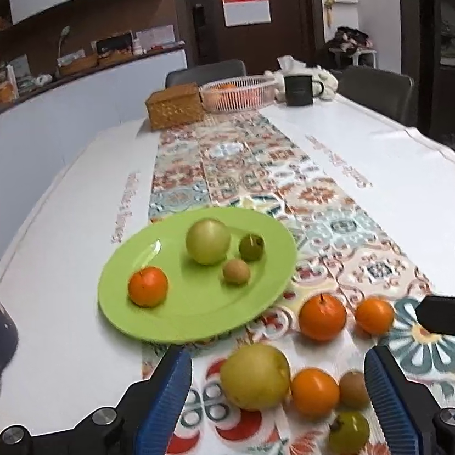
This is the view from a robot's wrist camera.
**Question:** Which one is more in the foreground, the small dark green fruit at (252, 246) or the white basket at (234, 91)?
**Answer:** the small dark green fruit

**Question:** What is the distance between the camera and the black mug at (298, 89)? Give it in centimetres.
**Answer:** 89.9 cm

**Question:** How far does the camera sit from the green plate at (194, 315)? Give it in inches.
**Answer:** 12.3 in

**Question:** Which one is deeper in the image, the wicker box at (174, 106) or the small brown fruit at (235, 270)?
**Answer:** the wicker box

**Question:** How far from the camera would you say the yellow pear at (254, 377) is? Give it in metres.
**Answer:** 0.214 m

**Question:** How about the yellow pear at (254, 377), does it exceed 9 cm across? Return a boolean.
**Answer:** false

